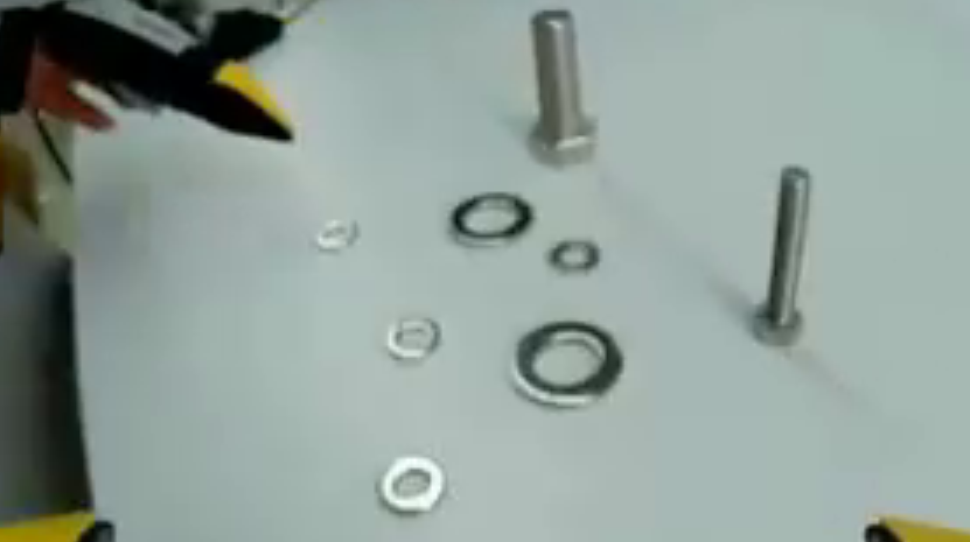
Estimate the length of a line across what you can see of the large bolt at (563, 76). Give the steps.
Real size ≈ 6.8 cm
Edges: (563, 12), (563, 162)
Size in pixels = 162 - 12 = 150 px
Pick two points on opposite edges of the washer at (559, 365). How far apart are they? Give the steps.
Real size ≈ 3.5 cm
Edges: (513, 365), (621, 365)
Size in pixels = 621 - 513 = 108 px
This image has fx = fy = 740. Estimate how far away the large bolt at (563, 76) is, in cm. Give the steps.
Depth = focal length × real size / size in pixels = 740 × 6.8 / 150 = 33.5 cm
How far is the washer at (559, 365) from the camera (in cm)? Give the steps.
Depth = focal length × real size / size in pixels = 740 × 3.5 / 108 = 24.0 cm
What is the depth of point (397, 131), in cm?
38.9
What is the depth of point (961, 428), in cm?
17.9
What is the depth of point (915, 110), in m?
0.335
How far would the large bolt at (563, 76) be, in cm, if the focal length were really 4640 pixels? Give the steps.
Depth = focal length × real size / size in pixels = 4640 × 6.8 / 150 = 210.3 cm
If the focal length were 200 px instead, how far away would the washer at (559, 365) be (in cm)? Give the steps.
Depth = focal length × real size / size in pixels = 200 × 3.5 / 108 = 6.5 cm
